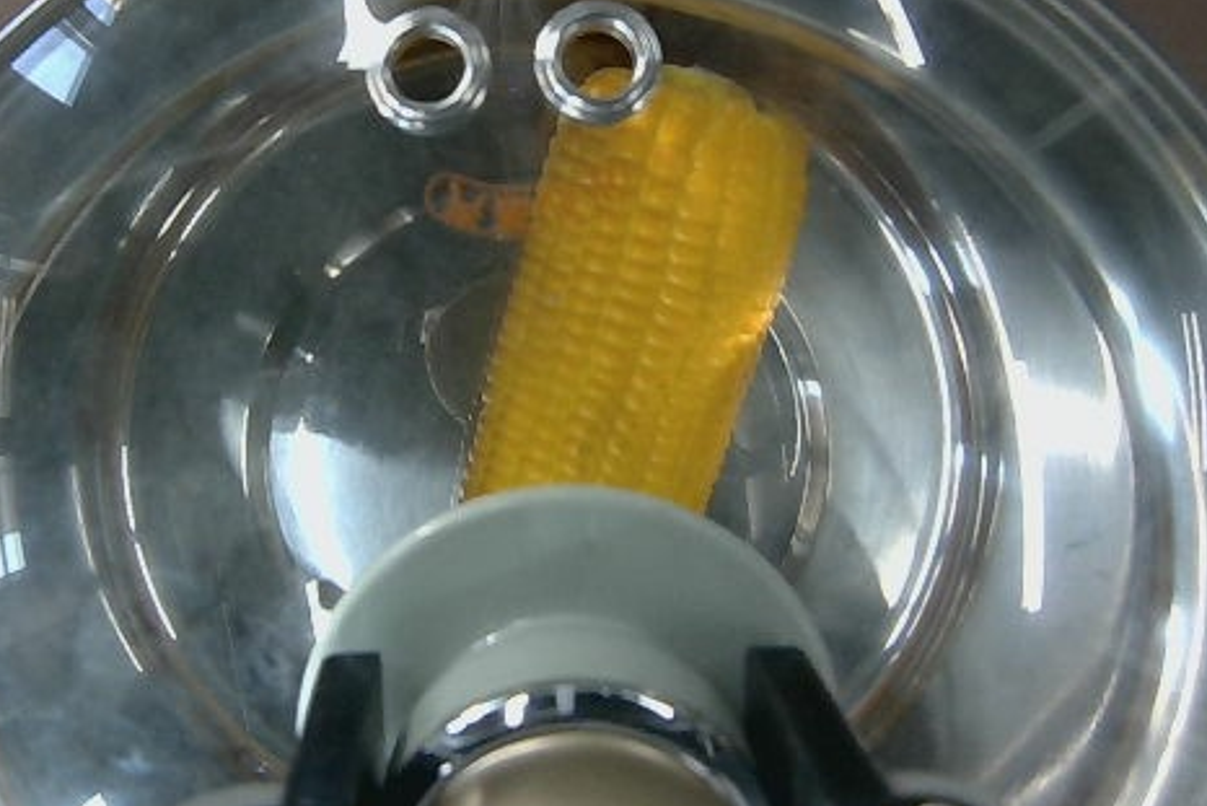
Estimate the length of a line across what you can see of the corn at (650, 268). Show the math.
True size ≈ 5.0 cm
Opposite edges: (521, 247), (784, 291)
Size in pixels = √((784 - 521)² + (291 - 247)²) = 267 px
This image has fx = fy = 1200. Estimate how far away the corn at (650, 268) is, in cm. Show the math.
Distance from the camera = focal length · true size / size in pixels = 1200 · 5.0 / 267 = 22.5 cm
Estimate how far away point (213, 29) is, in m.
0.191
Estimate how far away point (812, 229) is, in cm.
26.3
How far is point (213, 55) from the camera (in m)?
0.196
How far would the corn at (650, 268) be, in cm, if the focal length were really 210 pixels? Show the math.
Distance from the camera = focal length · true size / size in pixels = 210 · 5.0 / 267 = 3.9 cm
